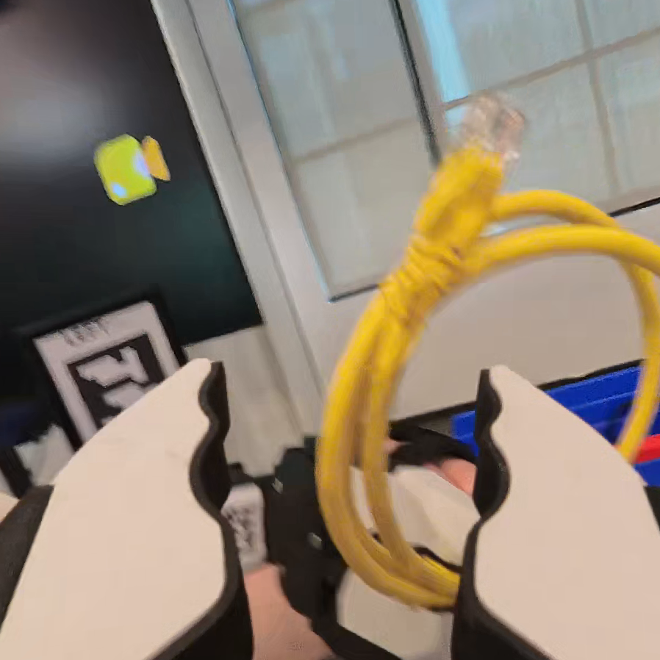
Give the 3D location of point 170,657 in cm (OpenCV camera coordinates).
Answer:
(-1.8, 3.7, 6.3)

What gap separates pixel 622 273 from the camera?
2774 millimetres

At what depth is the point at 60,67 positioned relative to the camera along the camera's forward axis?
1551 millimetres

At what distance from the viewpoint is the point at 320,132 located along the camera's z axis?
3.000m

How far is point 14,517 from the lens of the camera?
0.085m

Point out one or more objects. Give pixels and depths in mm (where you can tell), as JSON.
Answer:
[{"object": "black-and-white marker board", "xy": [111, 378], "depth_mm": 1002}, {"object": "cable", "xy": [336, 423]}]

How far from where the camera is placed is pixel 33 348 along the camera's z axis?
933 mm

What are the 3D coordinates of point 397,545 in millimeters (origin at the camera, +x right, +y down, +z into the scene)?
(18, 58, 150)

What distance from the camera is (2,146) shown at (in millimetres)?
1615

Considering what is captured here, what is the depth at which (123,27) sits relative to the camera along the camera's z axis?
1506 millimetres

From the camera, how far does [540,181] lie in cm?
285.8
